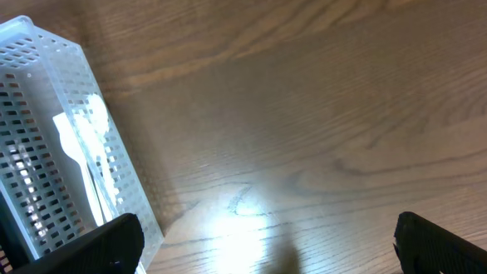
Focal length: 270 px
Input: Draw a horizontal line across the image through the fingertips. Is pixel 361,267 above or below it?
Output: below
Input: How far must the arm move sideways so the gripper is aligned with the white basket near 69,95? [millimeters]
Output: 230 mm left
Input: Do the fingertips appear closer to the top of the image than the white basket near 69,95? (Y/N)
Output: N
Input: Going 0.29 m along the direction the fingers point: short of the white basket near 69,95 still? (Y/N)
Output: N
